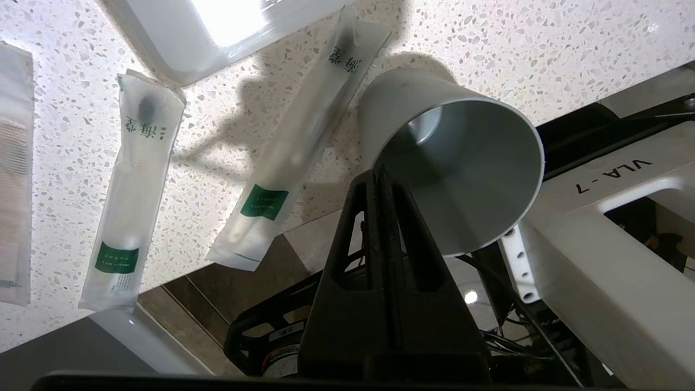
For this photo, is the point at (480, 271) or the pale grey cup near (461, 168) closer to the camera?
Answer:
the pale grey cup near (461, 168)
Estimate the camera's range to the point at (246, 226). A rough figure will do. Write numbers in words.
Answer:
eleven inches
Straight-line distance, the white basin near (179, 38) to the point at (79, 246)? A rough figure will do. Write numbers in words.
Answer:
seven inches
